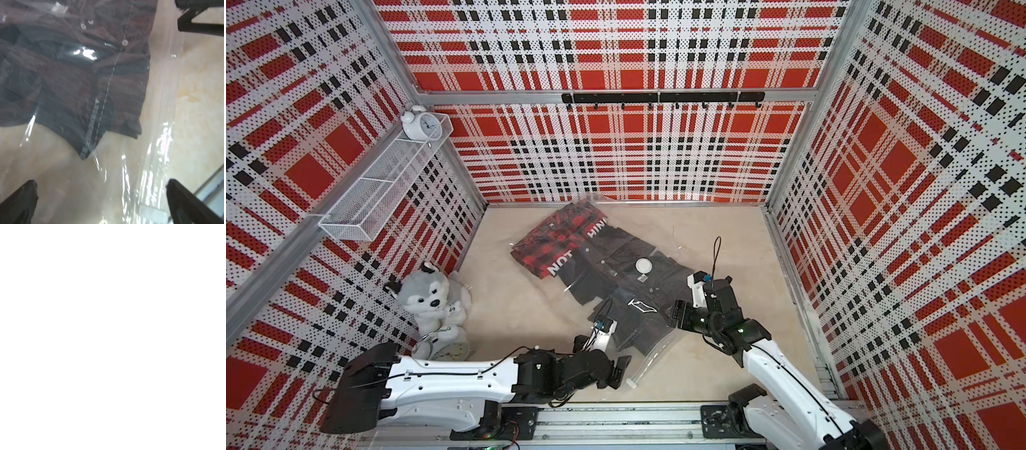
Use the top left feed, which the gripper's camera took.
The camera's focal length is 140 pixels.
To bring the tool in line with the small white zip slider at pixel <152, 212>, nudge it right.
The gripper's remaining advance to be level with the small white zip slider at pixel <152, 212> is 4 cm.
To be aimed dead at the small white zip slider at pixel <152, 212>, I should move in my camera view down.
